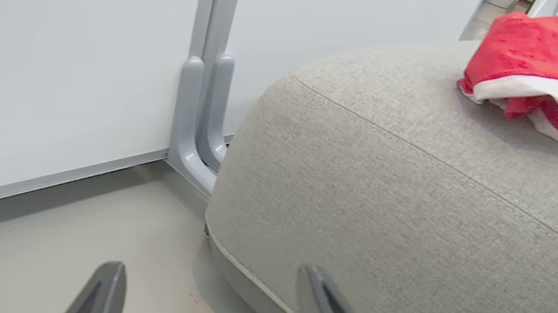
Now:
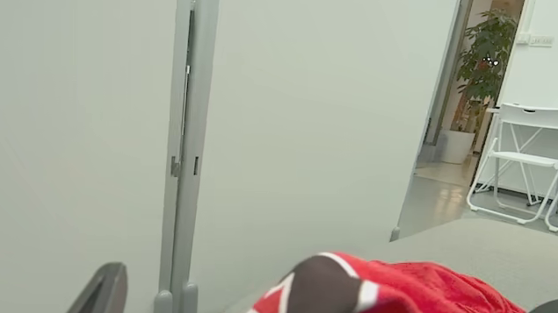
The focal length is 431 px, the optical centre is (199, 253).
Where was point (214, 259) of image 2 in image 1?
[259, 27]
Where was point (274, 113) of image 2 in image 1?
out of view
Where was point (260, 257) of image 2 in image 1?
[310, 41]
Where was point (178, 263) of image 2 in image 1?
[216, 27]
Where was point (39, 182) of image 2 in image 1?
out of view
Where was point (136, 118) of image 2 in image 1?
out of view
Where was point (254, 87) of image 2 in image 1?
out of view
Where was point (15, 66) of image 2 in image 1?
out of view
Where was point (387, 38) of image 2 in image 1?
out of view
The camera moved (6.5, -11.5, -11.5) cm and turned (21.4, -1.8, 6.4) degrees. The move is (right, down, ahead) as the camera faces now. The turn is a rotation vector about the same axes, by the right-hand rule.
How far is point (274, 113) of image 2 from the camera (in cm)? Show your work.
In image 1: out of view, so can't triangulate
Depth ≈ 89.6 cm
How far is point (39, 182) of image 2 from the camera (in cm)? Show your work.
In image 1: out of view, so can't triangulate
Depth ≈ 60.6 cm
